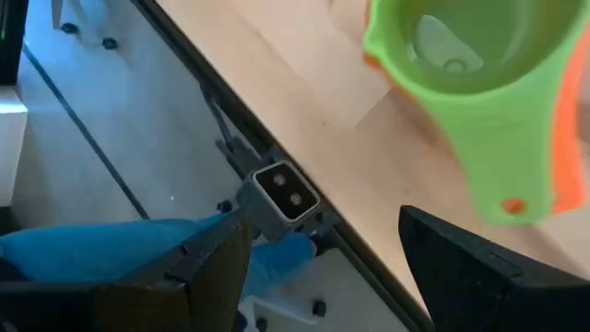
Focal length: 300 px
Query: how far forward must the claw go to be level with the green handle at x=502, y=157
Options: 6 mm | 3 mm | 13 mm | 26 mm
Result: 26 mm
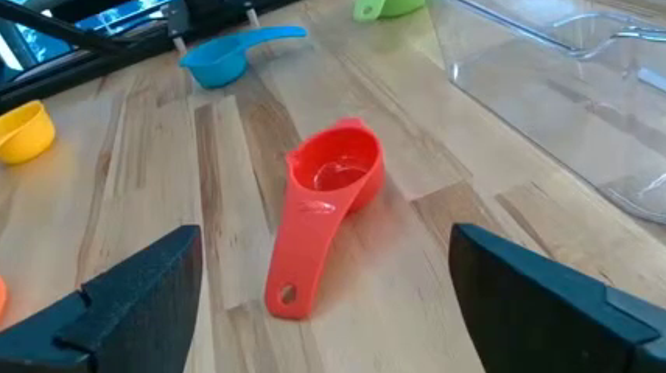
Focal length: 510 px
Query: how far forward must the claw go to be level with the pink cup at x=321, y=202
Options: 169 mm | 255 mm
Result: 169 mm
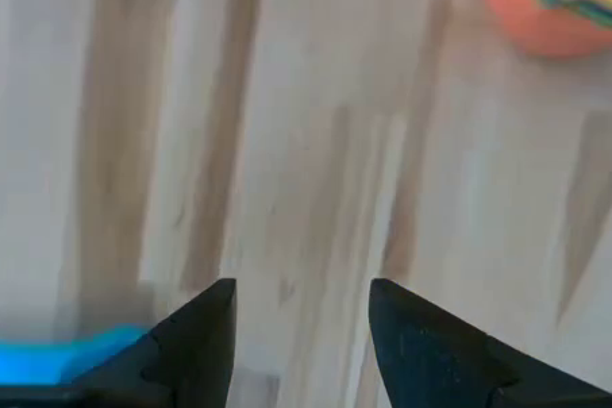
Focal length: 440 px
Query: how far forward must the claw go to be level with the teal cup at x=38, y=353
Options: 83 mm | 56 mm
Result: 83 mm
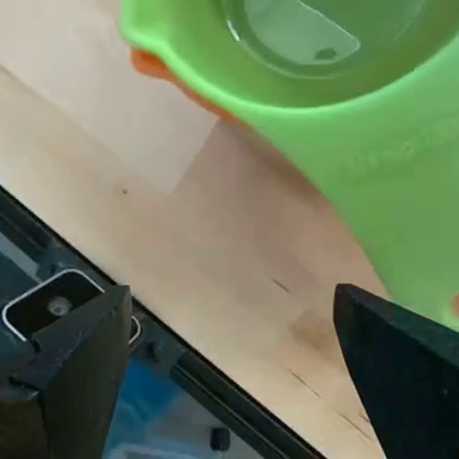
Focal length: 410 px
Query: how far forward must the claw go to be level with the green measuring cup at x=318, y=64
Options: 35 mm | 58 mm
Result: 35 mm
